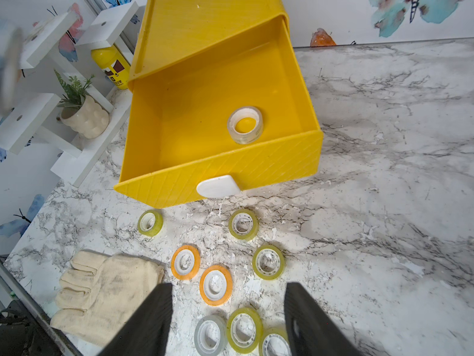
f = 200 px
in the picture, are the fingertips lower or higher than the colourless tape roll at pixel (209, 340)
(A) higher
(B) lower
A
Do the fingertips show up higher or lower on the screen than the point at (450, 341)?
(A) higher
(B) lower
A
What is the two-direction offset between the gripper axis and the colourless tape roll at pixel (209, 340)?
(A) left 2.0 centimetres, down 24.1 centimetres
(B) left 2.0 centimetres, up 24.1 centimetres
A
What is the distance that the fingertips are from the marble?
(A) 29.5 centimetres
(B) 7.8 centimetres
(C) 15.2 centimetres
A
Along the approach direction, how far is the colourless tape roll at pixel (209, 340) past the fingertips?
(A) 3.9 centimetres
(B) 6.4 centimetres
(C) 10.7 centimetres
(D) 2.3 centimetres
C
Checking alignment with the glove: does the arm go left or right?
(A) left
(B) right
A
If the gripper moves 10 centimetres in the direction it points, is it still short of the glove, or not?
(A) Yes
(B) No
A
